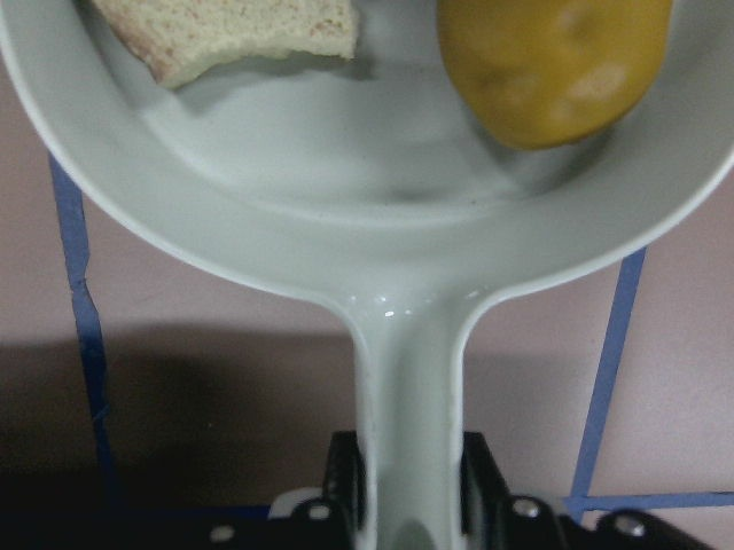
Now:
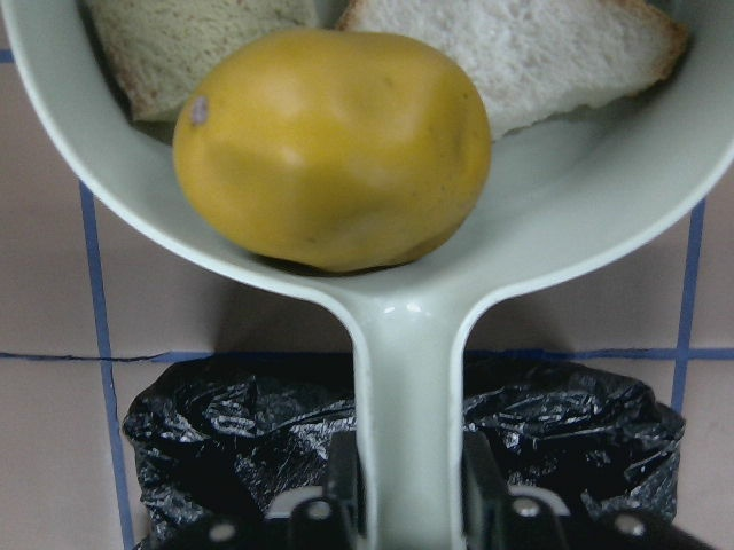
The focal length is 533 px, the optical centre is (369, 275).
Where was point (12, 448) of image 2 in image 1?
out of view
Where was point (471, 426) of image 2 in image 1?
out of view
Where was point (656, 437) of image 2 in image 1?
out of view
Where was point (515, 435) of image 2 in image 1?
out of view
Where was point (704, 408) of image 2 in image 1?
out of view
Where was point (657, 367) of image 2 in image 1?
hidden
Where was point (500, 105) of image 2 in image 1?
out of view
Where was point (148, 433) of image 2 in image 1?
out of view
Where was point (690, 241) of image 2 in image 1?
[607, 348]
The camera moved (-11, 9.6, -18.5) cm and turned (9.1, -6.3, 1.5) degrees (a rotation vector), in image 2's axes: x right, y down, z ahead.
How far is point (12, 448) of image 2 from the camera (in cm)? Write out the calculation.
Match in image 1: out of view, so can't triangulate
Estimated depth ≈ 46.2 cm
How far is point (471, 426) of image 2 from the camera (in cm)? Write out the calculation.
Match in image 1: out of view, so can't triangulate
Estimated depth ≈ 32.6 cm
